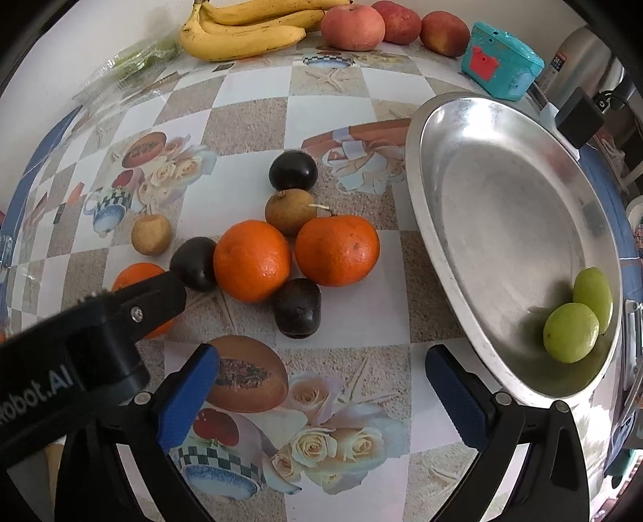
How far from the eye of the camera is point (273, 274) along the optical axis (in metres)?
0.10

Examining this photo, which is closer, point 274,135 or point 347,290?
point 347,290

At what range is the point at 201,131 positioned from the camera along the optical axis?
0.506 feet

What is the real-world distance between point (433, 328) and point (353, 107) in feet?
0.54

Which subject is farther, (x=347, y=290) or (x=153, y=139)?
(x=153, y=139)

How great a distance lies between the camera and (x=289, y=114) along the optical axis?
6.07 inches

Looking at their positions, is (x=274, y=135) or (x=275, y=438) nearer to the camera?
(x=275, y=438)

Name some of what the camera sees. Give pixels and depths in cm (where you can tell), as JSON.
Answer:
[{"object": "silver tray", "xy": [437, 224]}, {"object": "dark plum", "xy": [293, 171], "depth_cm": 12.1}, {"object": "brown fruit", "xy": [289, 212], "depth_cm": 10.9}, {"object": "teal box", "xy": [500, 60]}, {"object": "steel flask", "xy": [582, 52]}, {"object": "small black block", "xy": [580, 117]}]

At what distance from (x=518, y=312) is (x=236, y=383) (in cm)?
16.8

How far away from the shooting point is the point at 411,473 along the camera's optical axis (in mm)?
95

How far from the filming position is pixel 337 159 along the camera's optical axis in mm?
143

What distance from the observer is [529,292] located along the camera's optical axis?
12.0 cm

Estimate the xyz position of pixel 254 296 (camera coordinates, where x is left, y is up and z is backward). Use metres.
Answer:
(0.028, -0.009, -0.102)

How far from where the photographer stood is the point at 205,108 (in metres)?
0.16

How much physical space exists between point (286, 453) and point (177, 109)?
11.06 inches

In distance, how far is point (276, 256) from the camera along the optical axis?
0.10 m

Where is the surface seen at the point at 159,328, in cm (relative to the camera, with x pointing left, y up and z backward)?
(8.1, -2.6, -10.3)

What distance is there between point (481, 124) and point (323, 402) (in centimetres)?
23.1
